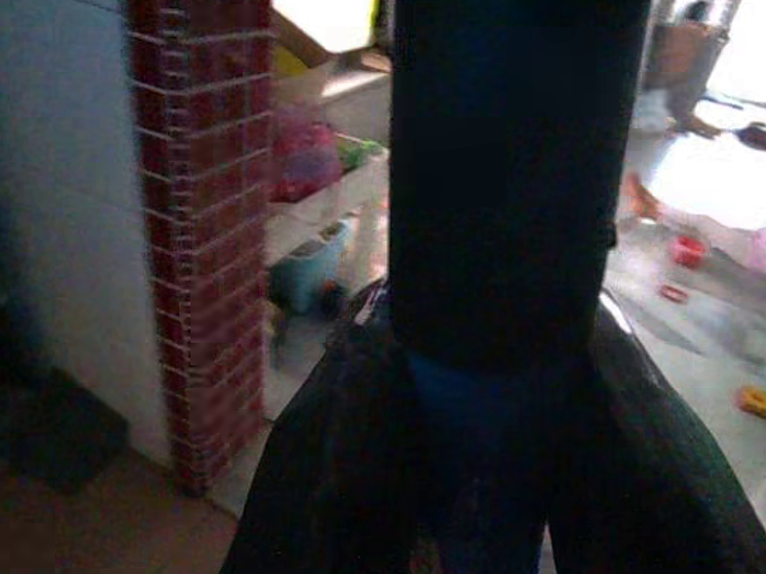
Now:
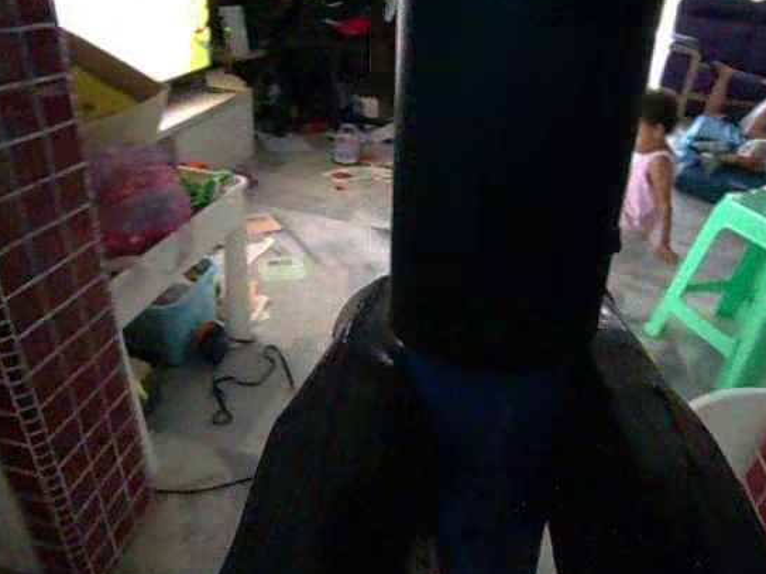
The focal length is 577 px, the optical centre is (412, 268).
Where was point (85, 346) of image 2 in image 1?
[239, 273]
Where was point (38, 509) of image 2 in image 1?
[179, 407]
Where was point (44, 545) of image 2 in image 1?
[178, 439]
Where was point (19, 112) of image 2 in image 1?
[233, 60]
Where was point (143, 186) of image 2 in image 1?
[307, 142]
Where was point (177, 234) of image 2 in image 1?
[325, 192]
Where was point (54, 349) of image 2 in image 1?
[218, 269]
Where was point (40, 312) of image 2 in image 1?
[214, 235]
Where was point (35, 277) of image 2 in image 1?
[217, 203]
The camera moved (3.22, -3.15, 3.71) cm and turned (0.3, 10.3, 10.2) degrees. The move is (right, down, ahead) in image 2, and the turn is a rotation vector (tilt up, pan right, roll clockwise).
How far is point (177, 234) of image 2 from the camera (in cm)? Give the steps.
Match in image 1: (325, 192)
Lens distortion: small
With the camera's turn undone = (325, 192) rotated by (-0.3, -10.3, -10.2) degrees = (203, 218)
Shift in x = 203 − 177 = 26 px
Pixels from centre = 203 − 412 = -209 px
Depth = (focal length × move right − pixels from centre × move ahead) / shift = (577 × 3.22 − (-209) × 3.71) / 26 = (1857.94 − (-775.39)) / 26 = 2633.33 / 26 = 101.3 cm
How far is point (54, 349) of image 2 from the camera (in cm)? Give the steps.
Match in image 1: (218, 269)
Lens distortion: small
With the camera's turn undone = (218, 269) rotated by (-0.3, -10.3, -10.2) degrees = (98, 319)
Shift in x = 98 − 54 = 44 px
Pixels from centre = 98 − 412 = -314 px
Depth = (focal length × move right − pixels from centre × move ahead) / shift = (577 × 3.22 − (-314) × 3.71) / 44 = (1857.94 − (-1164.94)) / 44 = 3022.88 / 44 = 68.7 cm
